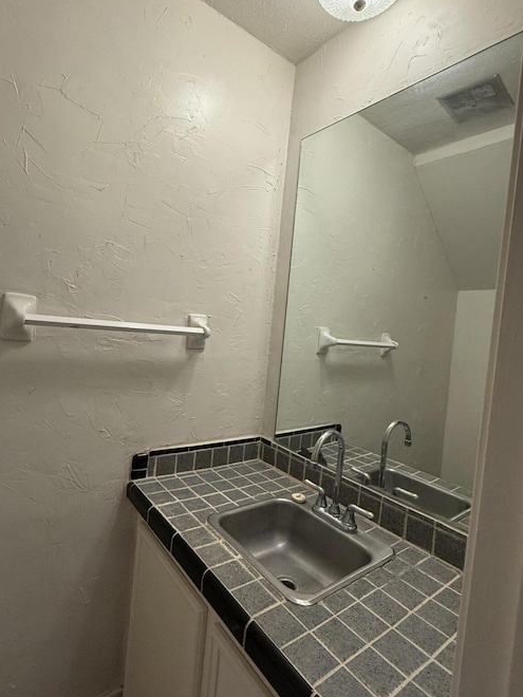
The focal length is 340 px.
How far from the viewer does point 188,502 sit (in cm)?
100

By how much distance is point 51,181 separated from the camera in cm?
85

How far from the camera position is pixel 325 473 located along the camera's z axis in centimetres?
116

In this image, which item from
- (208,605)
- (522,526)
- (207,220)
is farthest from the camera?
(207,220)

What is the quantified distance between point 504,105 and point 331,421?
1.01 meters

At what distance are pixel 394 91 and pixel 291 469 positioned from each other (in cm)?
125

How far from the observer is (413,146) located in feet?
3.63

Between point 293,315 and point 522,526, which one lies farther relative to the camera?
point 293,315

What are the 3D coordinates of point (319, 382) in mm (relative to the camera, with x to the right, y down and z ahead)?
(210, 124, 1300)

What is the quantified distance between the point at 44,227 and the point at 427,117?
1133 mm

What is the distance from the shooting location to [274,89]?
125 centimetres

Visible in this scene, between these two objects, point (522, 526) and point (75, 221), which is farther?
point (75, 221)

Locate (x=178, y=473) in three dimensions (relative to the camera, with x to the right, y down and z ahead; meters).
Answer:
(-0.29, 0.42, 1.15)

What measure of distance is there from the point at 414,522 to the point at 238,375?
693 millimetres

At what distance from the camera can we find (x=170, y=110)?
1.02 m

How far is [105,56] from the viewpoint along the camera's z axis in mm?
893

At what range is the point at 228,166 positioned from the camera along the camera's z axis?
116 centimetres

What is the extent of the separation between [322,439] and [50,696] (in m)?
1.08

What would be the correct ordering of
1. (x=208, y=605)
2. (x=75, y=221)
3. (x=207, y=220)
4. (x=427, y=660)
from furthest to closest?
(x=207, y=220), (x=75, y=221), (x=208, y=605), (x=427, y=660)

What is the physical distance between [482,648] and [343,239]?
1198mm

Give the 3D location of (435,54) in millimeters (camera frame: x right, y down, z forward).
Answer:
(464, -792, 933)

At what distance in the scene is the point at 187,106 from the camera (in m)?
1.05

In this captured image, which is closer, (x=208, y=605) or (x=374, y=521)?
(x=208, y=605)
